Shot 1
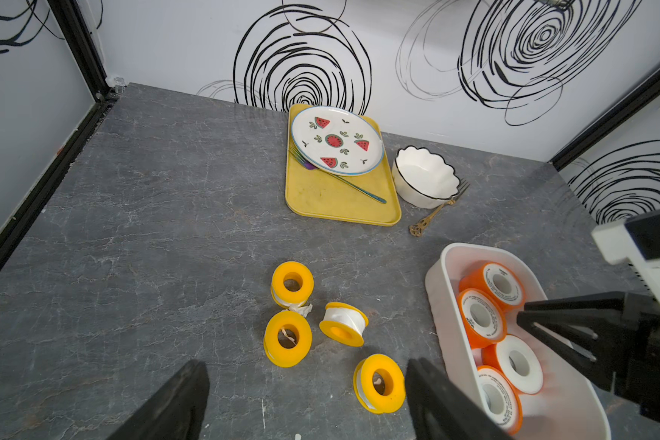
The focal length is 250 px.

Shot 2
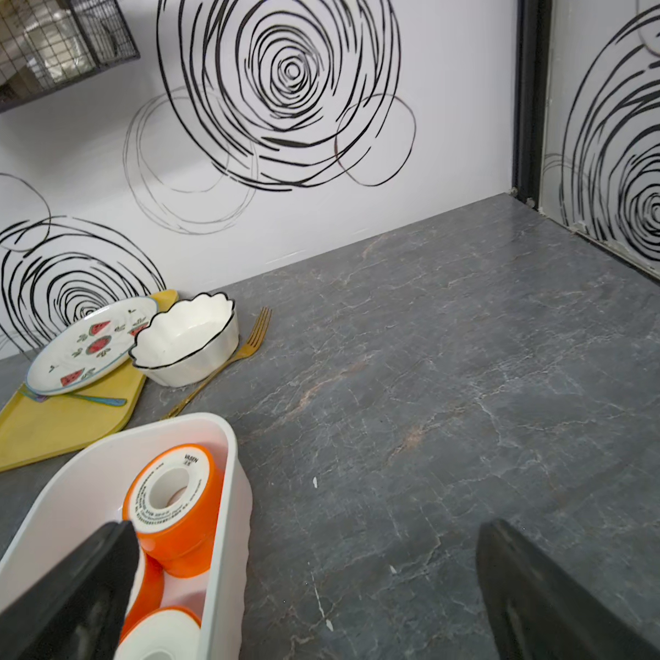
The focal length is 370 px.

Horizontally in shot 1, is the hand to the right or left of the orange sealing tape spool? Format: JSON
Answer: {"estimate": "left"}
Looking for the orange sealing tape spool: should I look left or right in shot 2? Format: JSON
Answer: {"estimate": "left"}
